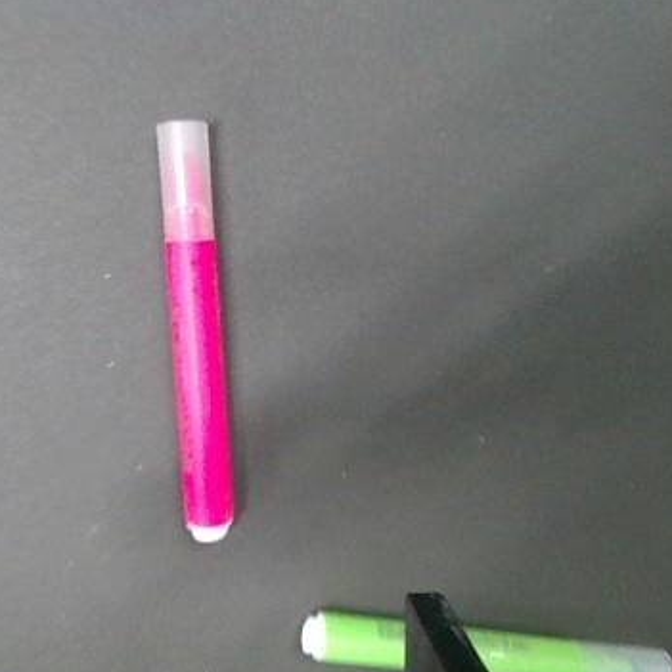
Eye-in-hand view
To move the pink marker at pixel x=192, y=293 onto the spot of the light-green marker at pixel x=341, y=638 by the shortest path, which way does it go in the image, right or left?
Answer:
right
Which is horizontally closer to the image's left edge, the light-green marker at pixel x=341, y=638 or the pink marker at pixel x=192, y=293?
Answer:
the pink marker
